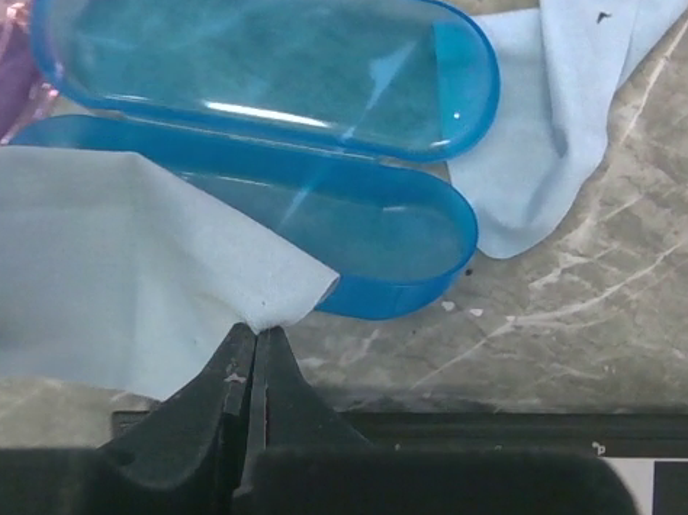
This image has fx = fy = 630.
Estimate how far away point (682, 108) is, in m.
0.223
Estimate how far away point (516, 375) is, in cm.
23.9
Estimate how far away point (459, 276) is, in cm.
23.6
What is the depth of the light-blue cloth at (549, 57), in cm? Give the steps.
True span ≈ 5.1 cm
Edge pixels: (477, 17), (613, 93)
Apparent span = √((613 − 477)² + (93 − 17)²) = 156 px
Distance = focal length × true span ÷ apparent span = 630 × 5.1 ÷ 156 = 20.6 cm
